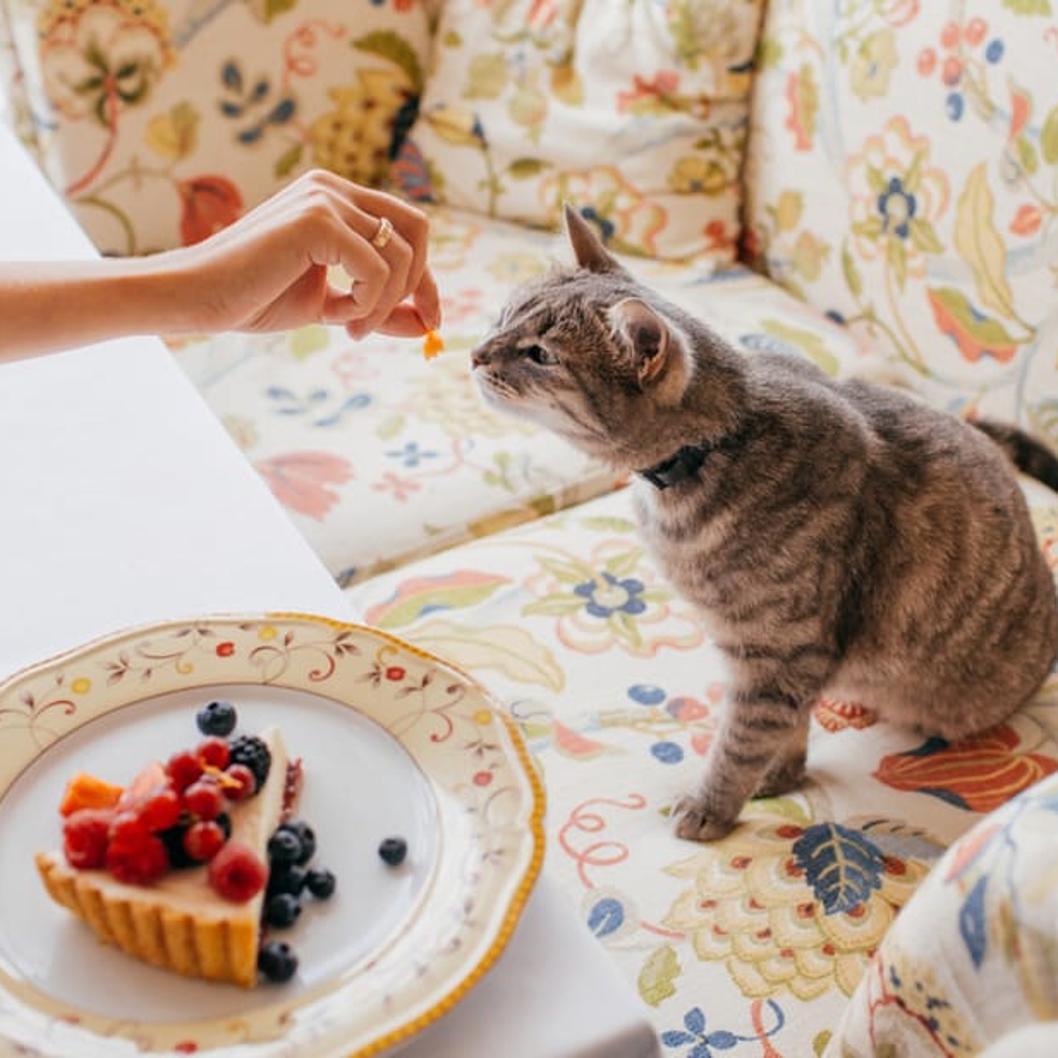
1. Need depth of the slice of tart at [184, 893] from the camera. Roughly is fine.
approximately 73cm
2. What's the grasp width for the slice of tart at [184, 893]? Roughly is fine.
approximately 9cm
